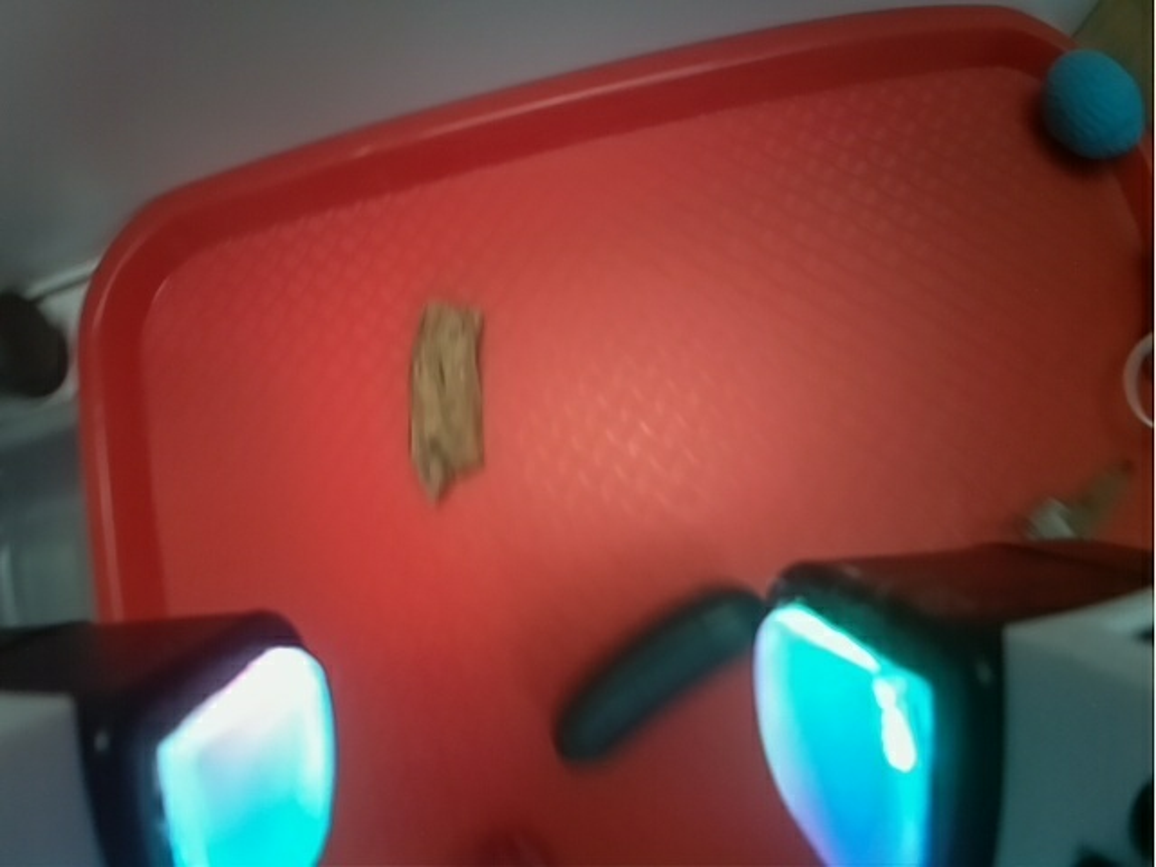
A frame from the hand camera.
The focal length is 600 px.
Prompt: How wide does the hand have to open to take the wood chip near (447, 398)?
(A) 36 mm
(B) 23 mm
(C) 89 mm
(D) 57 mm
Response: B

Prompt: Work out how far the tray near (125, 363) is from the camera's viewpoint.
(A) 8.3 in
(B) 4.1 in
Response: A

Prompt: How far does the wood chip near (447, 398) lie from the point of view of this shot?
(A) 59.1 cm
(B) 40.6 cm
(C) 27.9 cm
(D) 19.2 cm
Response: D

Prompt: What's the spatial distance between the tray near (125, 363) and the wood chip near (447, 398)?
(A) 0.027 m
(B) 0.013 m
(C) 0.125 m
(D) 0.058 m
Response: C

